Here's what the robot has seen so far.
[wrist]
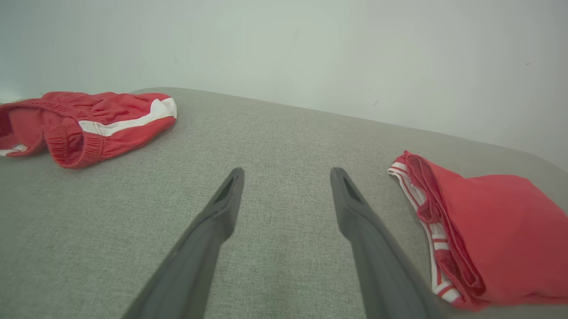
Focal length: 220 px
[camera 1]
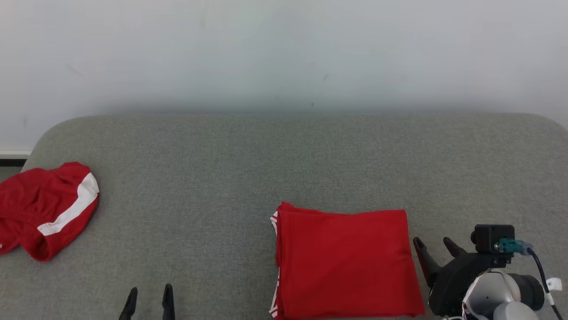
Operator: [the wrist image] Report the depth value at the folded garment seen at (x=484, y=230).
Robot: 20.0 centimeters
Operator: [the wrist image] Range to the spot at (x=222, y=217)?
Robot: 8.2 centimeters
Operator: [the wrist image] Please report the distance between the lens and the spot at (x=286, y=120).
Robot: 38.0 centimeters
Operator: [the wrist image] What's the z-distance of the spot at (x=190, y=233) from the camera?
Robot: 7.2 centimeters
